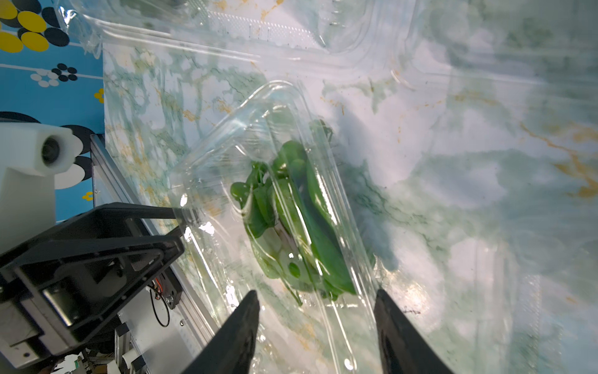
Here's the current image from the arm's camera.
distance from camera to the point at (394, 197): 14 cm
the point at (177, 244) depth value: 16 cm
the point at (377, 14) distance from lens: 12 cm
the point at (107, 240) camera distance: 14 cm
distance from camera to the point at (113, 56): 31 cm
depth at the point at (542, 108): 9 cm
